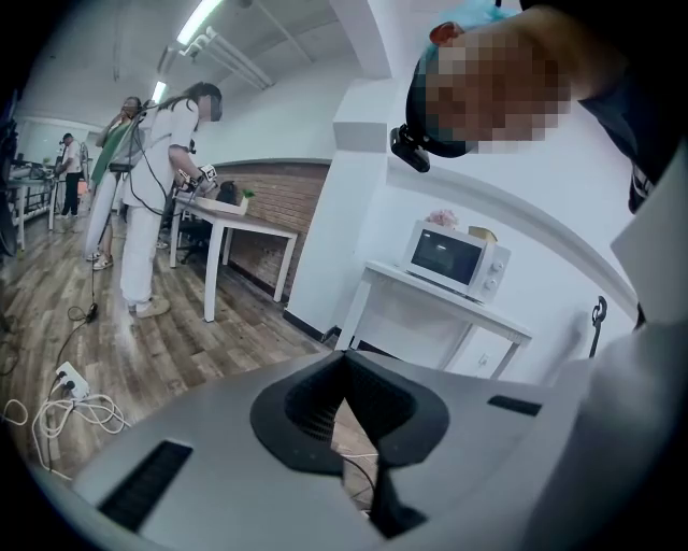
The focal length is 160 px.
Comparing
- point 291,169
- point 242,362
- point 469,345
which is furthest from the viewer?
point 291,169

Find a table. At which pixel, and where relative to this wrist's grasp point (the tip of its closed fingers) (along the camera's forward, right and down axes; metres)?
[232,223], offset (0.753, -0.691, -0.361)

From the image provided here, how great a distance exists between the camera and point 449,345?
3.308ft

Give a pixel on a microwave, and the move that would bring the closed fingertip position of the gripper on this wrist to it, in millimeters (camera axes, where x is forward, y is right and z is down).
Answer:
[450, 257], offset (493, 442, -118)

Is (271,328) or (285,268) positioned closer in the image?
(271,328)

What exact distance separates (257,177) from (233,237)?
86.1 cm

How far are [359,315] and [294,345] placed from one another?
2.144ft

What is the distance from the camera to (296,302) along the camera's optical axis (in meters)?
1.296

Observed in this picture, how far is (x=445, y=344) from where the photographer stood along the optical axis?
1.021m

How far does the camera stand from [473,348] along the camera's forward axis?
0.945m

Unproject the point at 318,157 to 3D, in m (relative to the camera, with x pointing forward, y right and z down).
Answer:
(1.218, -0.213, -0.999)

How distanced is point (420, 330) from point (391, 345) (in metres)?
0.260

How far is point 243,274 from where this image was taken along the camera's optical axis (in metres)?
1.868

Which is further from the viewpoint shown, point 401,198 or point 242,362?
point 401,198

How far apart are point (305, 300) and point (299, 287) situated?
11.7 cm

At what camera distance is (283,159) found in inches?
56.22

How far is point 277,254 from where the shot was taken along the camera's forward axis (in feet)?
5.320

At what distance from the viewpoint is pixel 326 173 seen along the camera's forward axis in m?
1.344

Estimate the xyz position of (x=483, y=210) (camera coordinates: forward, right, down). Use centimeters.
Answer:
(87.6, 97.2, -43.6)
